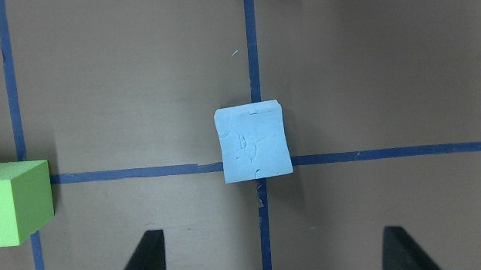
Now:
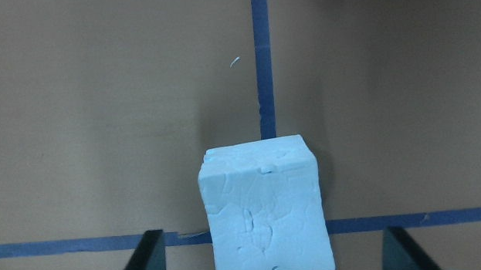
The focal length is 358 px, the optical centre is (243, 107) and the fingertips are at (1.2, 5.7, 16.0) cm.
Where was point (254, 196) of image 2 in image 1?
[245, 127]
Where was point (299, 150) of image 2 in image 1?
[272, 104]
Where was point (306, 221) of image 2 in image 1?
[275, 142]
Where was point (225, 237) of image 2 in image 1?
[229, 151]
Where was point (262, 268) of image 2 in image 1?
[250, 170]
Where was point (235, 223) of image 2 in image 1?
[235, 143]
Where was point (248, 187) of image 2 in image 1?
[242, 122]
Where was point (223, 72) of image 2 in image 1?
[227, 60]
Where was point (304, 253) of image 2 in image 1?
[274, 161]
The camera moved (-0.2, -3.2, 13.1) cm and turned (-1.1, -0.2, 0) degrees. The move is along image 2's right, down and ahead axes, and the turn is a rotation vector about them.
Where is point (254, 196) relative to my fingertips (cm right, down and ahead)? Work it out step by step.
Match in image 1: (245, 127)
Lens distortion: small
Corrected for the turn = (245, 127) rotated by (1.1, 0.2, 0) degrees = (246, 120)
Disparity in y = 120 - 196 = -76 px
Pixels from centre = 120 - 107 = 13 px
Depth = (focal length × move down - pixels from centre × move ahead) / disparity = (358 × (-3.2) - 13 × 13.1) / (-76) = (-1145.6 - 170.3) / (-76) = -1315.9 / (-76) = 17.3 cm
Right of the camera = (x - centre x) × depth / focal length = (254 - 243) × 17.3 / 358 = 0.5 cm
Down from the camera = (y - centre y) × depth / focal length = (196 - 107) × 17.3 / 358 = 4.3 cm
Offset = (right, down, depth) - fingertips = (0.5, 4.3, 17.3) - (1.2, 5.7, 16.0) = (-0.7, -1.4, 1.3) cm
Between the fingers? no
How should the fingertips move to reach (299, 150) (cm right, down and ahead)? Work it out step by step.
Match in image 1: (272, 104)
Lens distortion: small
Corrected for the turn = (272, 104) rotated by (1.1, 0.2, 0) degrees = (273, 97)
Disparity in y = 97 - 150 = -53 px
Pixels from centre = 97 - 107 = -10 px
Depth = (focal length × move down - pixels from centre × move ahead) / disparity = (358 × (-3.2) - (-10) × 13.1) / (-53) = (-1145.6 - (-131)) / (-53) = -1014.6 / (-53) = 19.1 cm
Right of the camera = (x - centre x) × depth / focal length = (299 - 243) × 19.1 / 358 = 3.0 cm
Down from the camera = (y - centre y) × depth / focal length = (150 - 107) × 19.1 / 358 = 2.3 cm
Offset = (right, down, depth) - fingertips = (3.0, 2.3, 19.1) - (1.2, 5.7, 16.0) = (1.8, -3.4, 3.1) cm
Between the fingers? no
